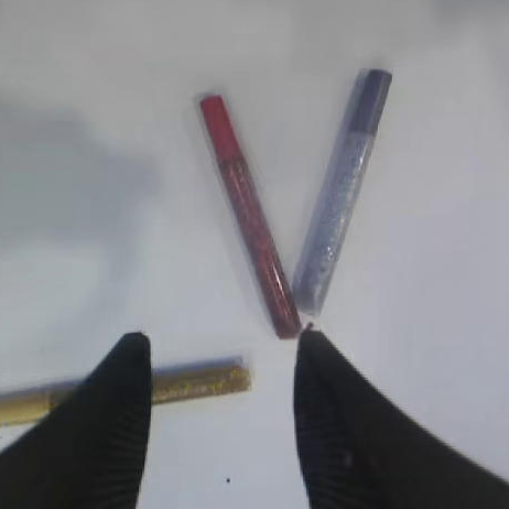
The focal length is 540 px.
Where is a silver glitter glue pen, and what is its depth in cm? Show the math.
Location: (342, 184)
Edges: (302, 311), (377, 70)
Span in pixels = √((377 - 302)² + (311 - 70)²) = 252 px
Physical span ≈ 12.6 cm
Distance = focal length · physical span / span in pixels = 540 · 12.6 / 252 = 27.0 cm
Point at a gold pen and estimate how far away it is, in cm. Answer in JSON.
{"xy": [227, 377], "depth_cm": 26.8}
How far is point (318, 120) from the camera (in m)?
0.277
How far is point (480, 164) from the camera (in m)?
0.285
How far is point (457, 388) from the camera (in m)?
0.289
